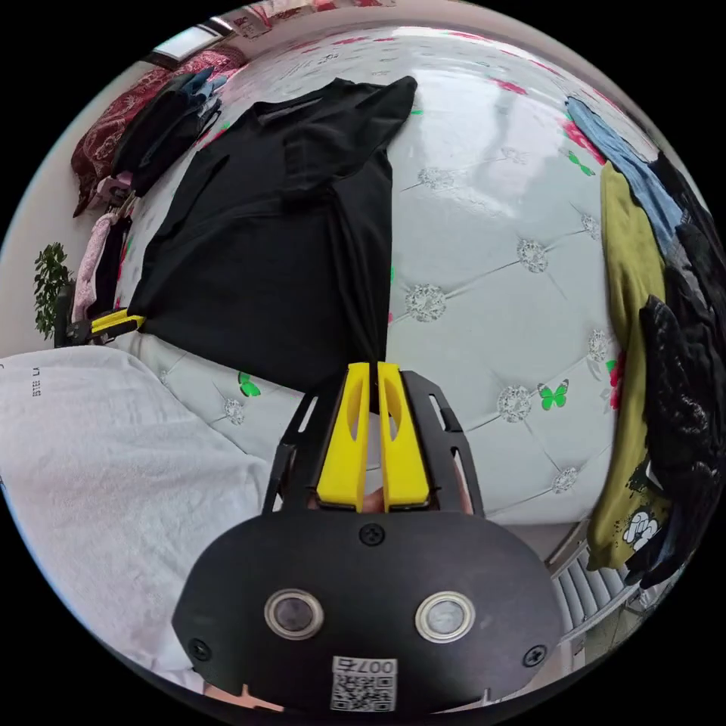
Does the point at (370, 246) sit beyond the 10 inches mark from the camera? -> no
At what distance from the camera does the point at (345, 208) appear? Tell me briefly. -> Estimated at 6.5 inches.
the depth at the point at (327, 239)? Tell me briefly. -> Looks like 7.1 inches.
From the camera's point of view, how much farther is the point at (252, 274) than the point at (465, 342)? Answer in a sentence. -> Depth difference is 1.4 inches.
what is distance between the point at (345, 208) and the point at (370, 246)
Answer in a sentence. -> My estimate is 1.9 inches.
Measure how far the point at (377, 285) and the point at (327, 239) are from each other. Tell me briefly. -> Around 2.9 inches.
